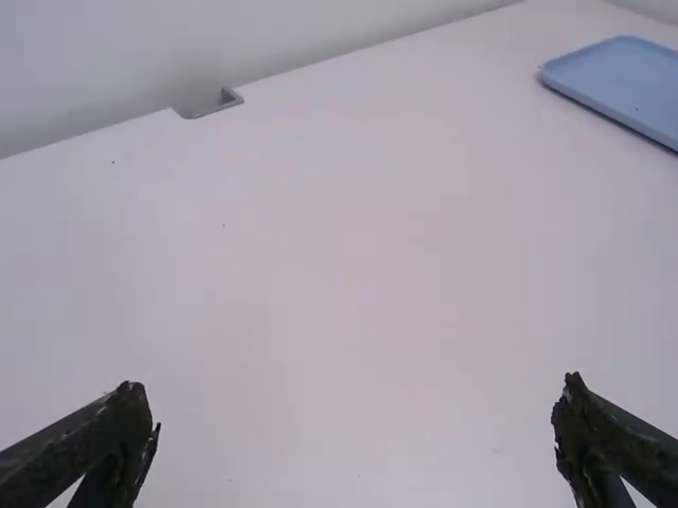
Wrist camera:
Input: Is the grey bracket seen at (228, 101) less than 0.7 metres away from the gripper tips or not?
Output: yep
